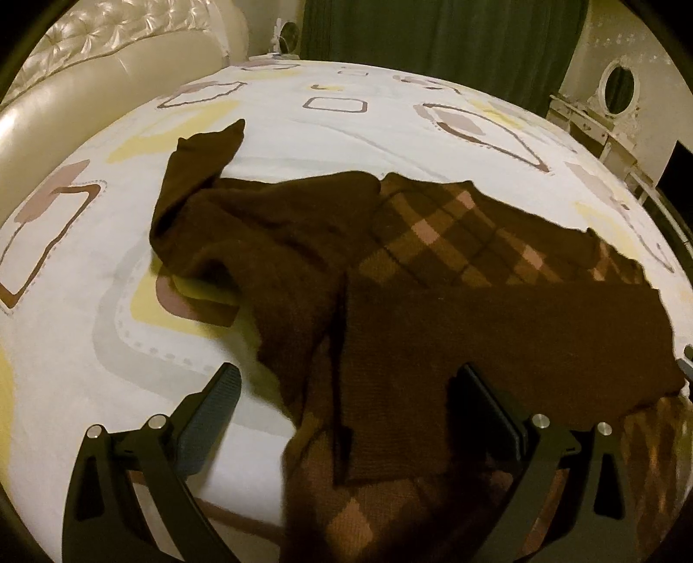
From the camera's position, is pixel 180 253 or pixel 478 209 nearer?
pixel 180 253

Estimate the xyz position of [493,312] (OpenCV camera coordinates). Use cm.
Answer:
(7.8, 1.1, 12.9)

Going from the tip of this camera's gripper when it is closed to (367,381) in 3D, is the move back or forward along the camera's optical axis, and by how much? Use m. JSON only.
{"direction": "back", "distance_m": 0.030}

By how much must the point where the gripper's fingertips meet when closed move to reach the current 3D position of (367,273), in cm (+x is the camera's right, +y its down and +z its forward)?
(1.0, -4.5, 1.0)

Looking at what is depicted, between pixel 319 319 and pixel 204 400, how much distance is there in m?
0.053

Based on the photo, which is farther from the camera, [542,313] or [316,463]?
[542,313]

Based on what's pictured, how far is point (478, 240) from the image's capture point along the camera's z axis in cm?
17.0

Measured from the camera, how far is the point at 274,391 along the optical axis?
10.7cm

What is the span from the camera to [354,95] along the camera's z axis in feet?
1.384

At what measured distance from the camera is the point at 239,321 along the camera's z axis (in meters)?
0.125

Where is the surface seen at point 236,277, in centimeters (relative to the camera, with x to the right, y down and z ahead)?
(-4.1, -0.5, 9.0)

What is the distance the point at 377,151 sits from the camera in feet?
0.823

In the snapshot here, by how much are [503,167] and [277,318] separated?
34.9cm

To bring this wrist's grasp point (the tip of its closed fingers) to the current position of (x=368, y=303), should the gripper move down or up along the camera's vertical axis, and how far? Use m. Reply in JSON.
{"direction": "up", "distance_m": 0.030}

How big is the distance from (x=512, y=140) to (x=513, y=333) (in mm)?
481

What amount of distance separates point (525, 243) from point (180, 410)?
0.238 metres

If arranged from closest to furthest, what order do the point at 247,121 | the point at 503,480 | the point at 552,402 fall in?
the point at 503,480 < the point at 552,402 < the point at 247,121

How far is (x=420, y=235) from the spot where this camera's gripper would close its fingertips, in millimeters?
92

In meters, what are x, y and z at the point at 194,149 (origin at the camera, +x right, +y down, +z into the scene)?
(-0.168, -0.156, 0.223)

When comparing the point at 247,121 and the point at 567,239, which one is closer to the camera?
the point at 567,239

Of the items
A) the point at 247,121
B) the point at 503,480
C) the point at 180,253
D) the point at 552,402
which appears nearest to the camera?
the point at 503,480

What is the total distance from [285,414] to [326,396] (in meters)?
0.022

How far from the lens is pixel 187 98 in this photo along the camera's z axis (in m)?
0.434

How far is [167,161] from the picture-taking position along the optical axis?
228 mm

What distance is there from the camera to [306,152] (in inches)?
9.36

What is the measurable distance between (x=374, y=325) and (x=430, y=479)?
71 mm

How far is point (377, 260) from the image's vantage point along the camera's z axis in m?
0.147
